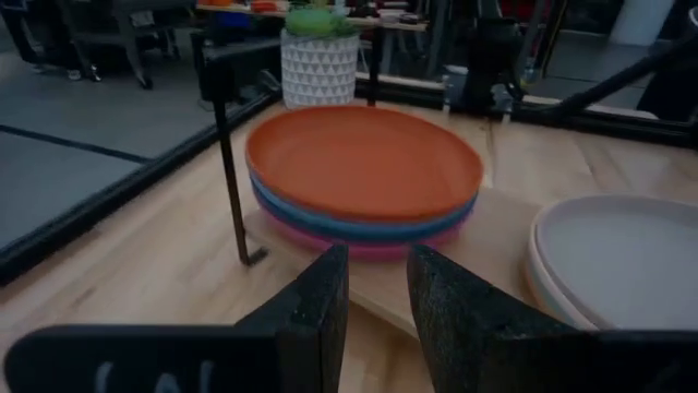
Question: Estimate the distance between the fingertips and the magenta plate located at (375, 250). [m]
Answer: about 0.134 metres

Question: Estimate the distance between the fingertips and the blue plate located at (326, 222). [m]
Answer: about 0.126 metres

